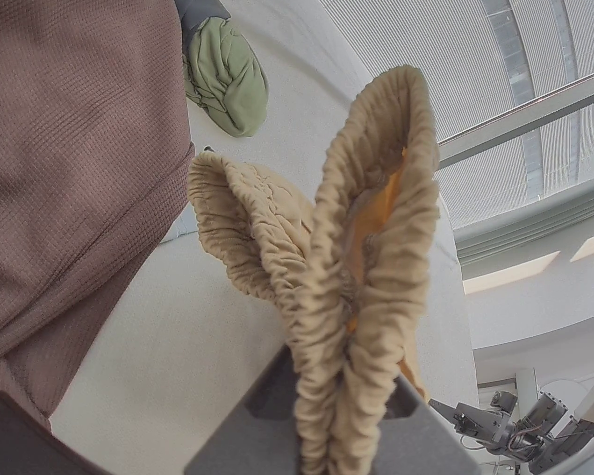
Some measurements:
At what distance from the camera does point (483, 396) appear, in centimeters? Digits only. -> 168.0
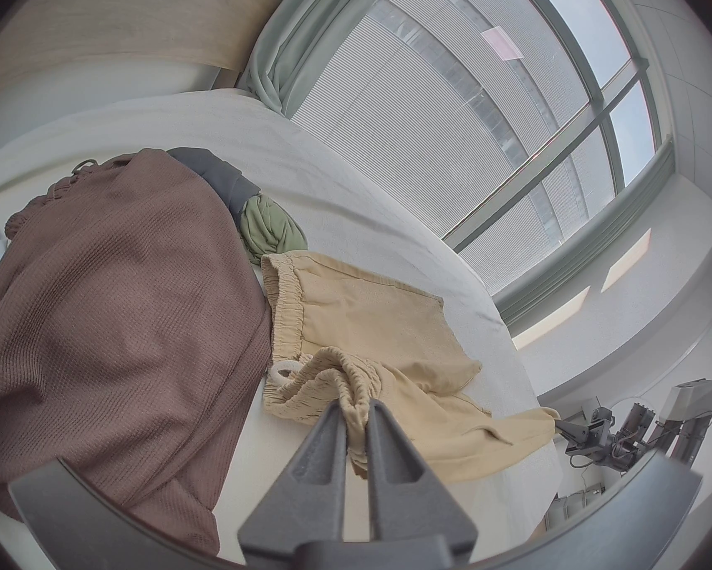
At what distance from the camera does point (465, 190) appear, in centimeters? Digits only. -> 128.2
